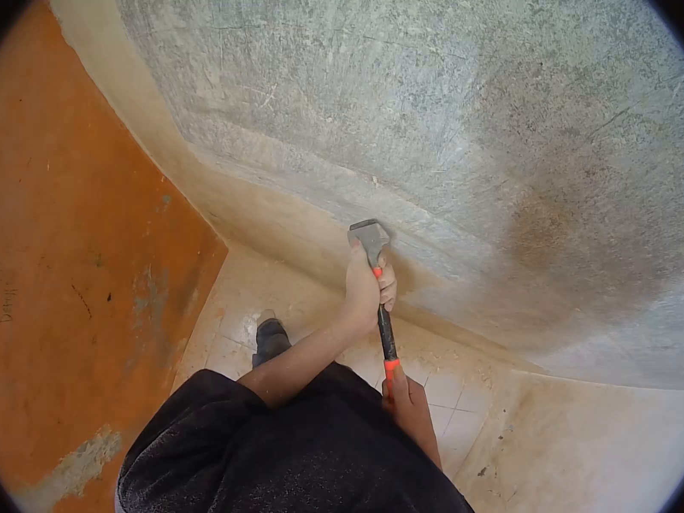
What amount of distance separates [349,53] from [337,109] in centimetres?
6.0

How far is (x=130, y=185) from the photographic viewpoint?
423 millimetres

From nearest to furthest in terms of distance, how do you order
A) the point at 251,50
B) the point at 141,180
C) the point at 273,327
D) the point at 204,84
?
1. the point at 251,50
2. the point at 204,84
3. the point at 141,180
4. the point at 273,327

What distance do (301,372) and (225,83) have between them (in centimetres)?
35.7

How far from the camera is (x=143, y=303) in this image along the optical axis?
66.9cm

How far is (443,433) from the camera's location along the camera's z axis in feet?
4.826

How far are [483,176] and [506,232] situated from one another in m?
0.088

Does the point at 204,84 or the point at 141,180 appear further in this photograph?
the point at 141,180

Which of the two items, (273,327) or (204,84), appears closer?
(204,84)

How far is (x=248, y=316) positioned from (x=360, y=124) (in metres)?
1.305

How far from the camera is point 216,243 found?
1146mm

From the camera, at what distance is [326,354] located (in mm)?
347

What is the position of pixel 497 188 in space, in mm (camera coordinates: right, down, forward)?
(133, -58, 191)

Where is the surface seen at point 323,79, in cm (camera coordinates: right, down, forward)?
(-1.3, -13.1, 16.3)

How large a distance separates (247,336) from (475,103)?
1.402m

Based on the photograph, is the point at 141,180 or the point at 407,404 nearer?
the point at 407,404

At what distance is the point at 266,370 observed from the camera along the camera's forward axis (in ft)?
1.097

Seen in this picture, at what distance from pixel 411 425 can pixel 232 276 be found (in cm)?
123.9

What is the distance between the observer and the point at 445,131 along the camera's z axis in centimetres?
16.5

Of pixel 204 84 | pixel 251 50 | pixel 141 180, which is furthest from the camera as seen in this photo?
pixel 141 180

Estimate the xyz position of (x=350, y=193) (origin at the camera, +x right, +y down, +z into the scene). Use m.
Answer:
(0.011, -0.079, 0.324)

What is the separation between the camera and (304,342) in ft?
1.137

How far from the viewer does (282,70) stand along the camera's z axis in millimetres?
164
